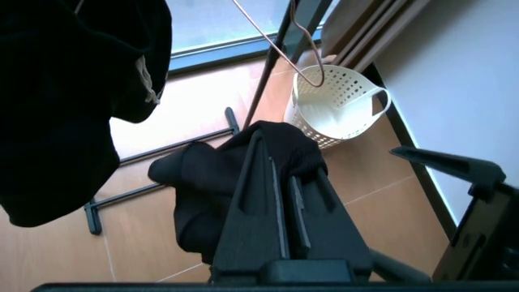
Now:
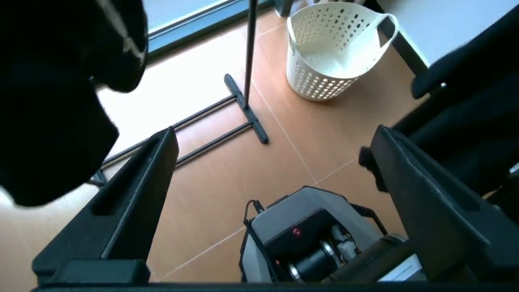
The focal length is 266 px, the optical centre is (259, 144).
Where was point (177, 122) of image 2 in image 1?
[171, 144]
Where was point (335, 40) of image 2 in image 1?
[333, 96]
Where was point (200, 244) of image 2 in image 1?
[169, 268]
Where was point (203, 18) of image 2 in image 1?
[216, 50]
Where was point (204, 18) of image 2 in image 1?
[218, 51]
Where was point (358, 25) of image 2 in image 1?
[356, 90]
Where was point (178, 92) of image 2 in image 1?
[178, 115]
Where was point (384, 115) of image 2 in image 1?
[366, 175]
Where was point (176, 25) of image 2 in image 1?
[190, 52]
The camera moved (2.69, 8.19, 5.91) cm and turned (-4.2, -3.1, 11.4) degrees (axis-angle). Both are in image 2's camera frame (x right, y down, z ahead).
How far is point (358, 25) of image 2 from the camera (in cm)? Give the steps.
In image 1: (356, 90)
Lens distortion: small
Corrected for the turn = (356, 90) rotated by (4.2, 3.1, -11.4) degrees = (360, 48)
Disparity in y = 48 - 25 = 23 px
Pixels from centre = 48 - 144 = -96 px
Depth = (focal length · move down - pixels from centre · move ahead) / disparity = (266 · 8.19 - (-96) · 5.91) / 23 = (2178.54 - (-567.36)) / 23 = 2745.9 / 23 = 119.4 cm
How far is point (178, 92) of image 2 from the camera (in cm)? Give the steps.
In image 1: (178, 115)
Lens distortion: small
Corrected for the turn = (178, 115) rotated by (4.2, 3.1, -11.4) degrees = (187, 111)
Disparity in y = 111 - 92 = 19 px
Pixels from centre = 111 - 144 = -33 px
Depth = (focal length · move down - pixels from centre · move ahead) / disparity = (266 · 8.19 - (-33) · 5.91) / 19 = (2178.54 - (-195.03)) / 19 = 2373.57 / 19 = 124.9 cm
